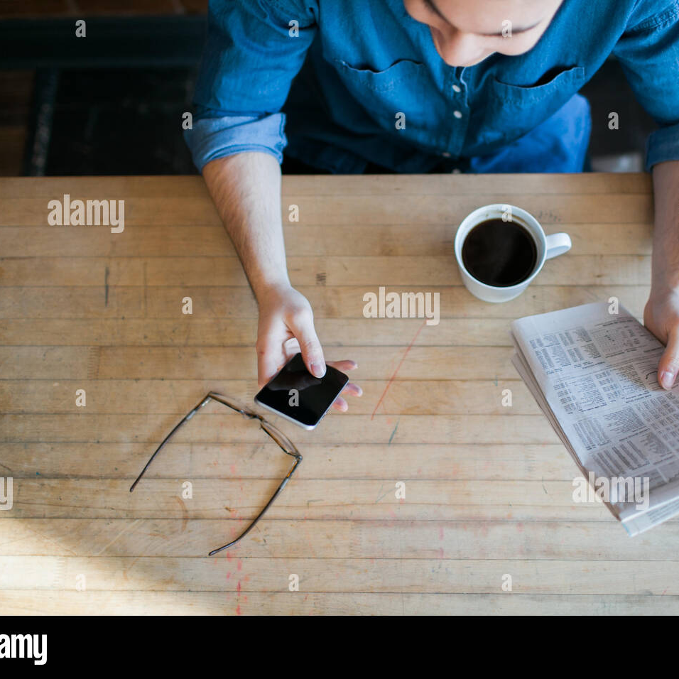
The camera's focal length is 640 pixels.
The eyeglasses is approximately one hundred forty-six millimetres in width.
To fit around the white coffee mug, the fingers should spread one hundred four millimetres.
